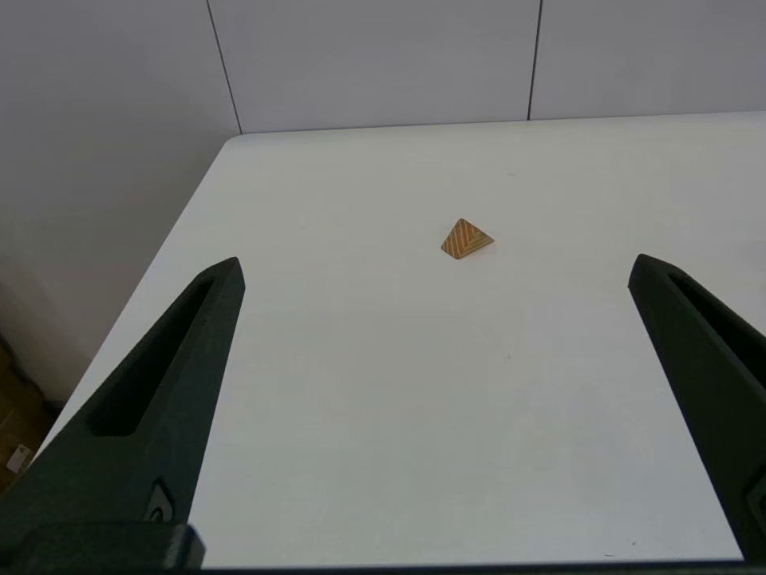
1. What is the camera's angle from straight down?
50 deg
